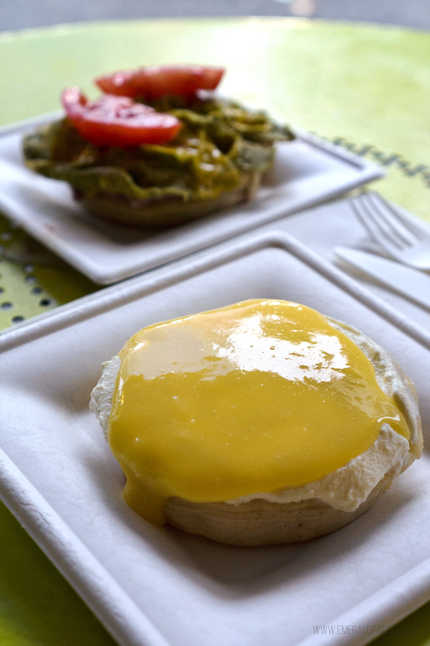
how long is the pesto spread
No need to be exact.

That's around 5 in.

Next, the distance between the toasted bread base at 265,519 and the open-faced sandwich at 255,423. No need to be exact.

It comes to 1 in.

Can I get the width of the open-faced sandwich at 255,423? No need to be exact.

Approximately 4 in.

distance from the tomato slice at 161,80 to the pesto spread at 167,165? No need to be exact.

I get 3 in.

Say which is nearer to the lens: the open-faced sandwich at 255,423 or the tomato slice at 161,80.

It's the open-faced sandwich.

